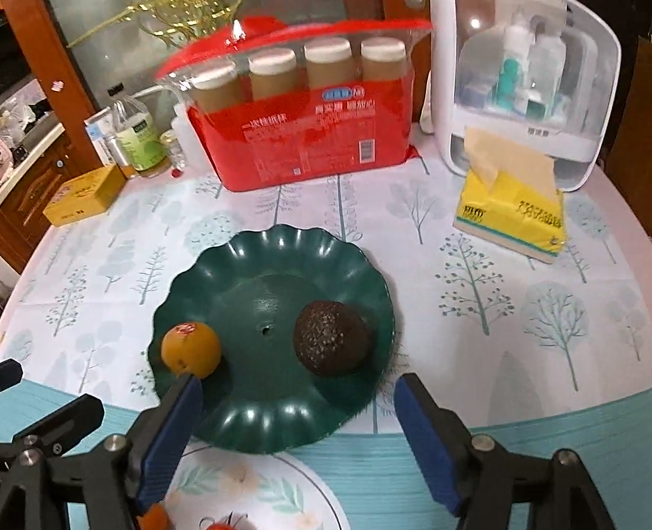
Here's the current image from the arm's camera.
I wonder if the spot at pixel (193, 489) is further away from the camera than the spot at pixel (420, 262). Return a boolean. False
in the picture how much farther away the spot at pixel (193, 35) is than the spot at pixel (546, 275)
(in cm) 12.5
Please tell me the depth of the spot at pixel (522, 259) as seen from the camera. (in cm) 33.0
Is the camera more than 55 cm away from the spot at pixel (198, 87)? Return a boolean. False
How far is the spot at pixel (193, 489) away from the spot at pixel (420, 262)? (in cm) 32.2
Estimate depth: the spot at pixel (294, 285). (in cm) 33.5
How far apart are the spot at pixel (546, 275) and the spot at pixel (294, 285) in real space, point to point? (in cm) 29.3
